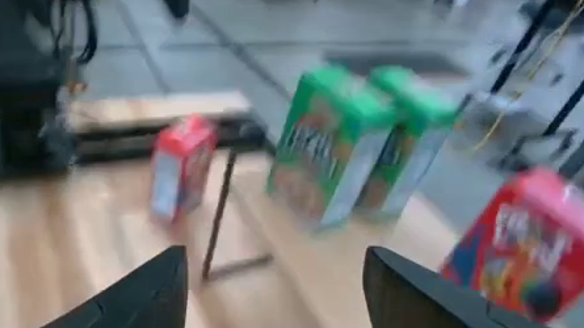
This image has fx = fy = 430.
**Is the green cereal box at (343,118)'s width under 0.2 m?
(A) Yes
(B) No**
(A) Yes

**How far is the red box at (546,240) from where the picture was taken?
(A) 0.547 m
(B) 0.257 m
(C) 0.121 m**
(B) 0.257 m

**longest dimension the green cereal box at (343,118)
(A) 0.123 m
(B) 0.257 m**
(A) 0.123 m

